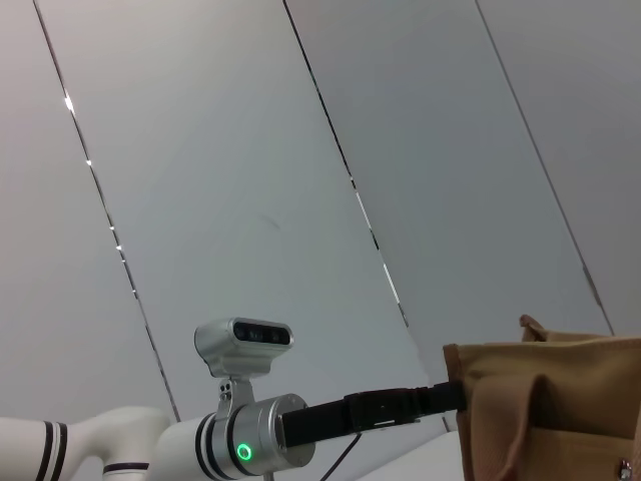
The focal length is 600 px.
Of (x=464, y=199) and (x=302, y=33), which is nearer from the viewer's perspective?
(x=464, y=199)

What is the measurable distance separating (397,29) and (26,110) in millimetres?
541

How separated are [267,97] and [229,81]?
68 millimetres

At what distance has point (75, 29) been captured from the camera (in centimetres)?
93.6

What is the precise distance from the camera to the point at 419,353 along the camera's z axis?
0.994m

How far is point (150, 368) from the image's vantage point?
2.797ft

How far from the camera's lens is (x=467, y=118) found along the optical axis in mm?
783

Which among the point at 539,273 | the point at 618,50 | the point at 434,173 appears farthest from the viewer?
the point at 434,173

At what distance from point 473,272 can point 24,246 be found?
61.4 cm

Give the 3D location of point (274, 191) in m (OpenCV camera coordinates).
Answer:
(-0.086, -0.082, 0.991)

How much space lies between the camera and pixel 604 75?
0.614 m

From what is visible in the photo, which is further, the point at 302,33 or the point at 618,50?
the point at 302,33

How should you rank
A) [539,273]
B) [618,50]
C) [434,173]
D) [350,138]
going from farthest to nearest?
1. [350,138]
2. [434,173]
3. [539,273]
4. [618,50]

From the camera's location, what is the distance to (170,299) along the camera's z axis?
2.908 feet

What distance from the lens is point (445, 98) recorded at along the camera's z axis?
0.809 metres

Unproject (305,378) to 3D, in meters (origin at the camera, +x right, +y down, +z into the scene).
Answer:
(-0.033, 0.209, 0.931)

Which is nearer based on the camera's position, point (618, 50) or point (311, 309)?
point (618, 50)

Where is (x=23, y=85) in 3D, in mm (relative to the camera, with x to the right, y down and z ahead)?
(-439, -226, 884)

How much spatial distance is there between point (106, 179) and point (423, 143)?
464 mm

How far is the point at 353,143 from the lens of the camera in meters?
1.015

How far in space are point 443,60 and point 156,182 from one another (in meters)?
0.453

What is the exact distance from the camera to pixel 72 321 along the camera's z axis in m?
0.830

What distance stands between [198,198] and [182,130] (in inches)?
4.48
